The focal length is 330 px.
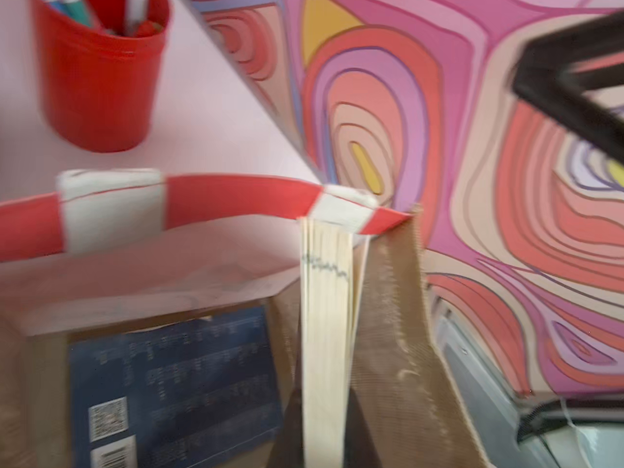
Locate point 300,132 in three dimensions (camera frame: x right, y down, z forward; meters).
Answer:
(-0.020, -0.173, 0.588)

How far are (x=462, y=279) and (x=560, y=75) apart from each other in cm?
49.1

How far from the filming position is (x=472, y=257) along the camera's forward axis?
51.0 centimetres

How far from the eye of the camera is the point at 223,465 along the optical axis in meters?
0.324

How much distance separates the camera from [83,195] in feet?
0.414

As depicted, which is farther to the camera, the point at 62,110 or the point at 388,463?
the point at 62,110

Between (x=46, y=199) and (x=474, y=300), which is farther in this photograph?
(x=474, y=300)

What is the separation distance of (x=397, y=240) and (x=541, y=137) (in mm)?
268

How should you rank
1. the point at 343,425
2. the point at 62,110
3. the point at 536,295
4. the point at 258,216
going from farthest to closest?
the point at 536,295 → the point at 62,110 → the point at 258,216 → the point at 343,425

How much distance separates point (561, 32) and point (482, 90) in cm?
32.5

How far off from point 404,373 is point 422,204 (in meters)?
0.332

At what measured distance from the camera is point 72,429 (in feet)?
0.906

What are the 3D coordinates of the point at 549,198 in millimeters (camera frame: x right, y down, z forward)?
(298, -42, 402)

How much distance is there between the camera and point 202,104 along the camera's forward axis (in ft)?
1.519

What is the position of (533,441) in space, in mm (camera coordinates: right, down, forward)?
(398, 348, 586)

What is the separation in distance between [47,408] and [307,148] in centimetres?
47.8

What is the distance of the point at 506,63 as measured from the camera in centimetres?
35.6

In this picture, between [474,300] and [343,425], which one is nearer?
[343,425]

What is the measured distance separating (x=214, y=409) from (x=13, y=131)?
32.9cm

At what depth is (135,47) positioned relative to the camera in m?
0.267

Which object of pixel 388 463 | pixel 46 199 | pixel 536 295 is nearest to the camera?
pixel 46 199

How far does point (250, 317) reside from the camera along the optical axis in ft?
1.270

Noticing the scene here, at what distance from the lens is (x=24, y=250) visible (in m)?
0.131
